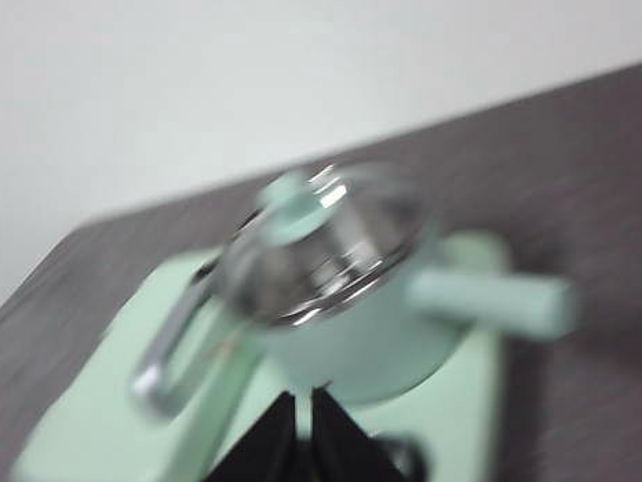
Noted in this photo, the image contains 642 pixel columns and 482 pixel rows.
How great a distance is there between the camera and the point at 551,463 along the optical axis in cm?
37.1

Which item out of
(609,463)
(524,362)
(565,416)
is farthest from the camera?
(524,362)

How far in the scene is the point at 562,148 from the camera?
61.6cm

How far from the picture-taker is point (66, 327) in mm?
809

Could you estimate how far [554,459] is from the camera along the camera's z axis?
0.37 metres

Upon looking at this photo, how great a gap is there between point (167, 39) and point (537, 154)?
495mm

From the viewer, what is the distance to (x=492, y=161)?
65.3 cm

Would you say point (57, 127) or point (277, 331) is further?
point (57, 127)

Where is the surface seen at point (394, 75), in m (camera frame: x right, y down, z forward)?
(0.090, -0.203, 0.770)

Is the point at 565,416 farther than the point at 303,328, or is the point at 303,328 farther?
the point at 565,416

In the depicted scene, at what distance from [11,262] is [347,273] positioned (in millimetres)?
1074

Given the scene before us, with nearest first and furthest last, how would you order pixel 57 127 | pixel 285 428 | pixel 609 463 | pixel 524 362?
pixel 285 428 < pixel 609 463 < pixel 524 362 < pixel 57 127

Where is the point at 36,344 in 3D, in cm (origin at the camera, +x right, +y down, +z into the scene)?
(-37.7, 13.8, 81.0)

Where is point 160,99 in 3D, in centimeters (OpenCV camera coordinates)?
(-23.0, -20.2, 89.0)

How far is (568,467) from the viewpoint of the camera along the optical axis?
0.36m

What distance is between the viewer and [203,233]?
84.6 cm

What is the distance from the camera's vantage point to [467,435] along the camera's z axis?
0.35 m

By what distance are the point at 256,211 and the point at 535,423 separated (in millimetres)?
240

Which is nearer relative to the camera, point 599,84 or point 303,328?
point 303,328

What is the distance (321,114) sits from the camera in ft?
2.74

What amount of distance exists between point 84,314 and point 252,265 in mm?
464

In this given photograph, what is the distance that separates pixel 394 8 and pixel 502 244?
325 millimetres

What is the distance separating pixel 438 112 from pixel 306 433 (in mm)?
508
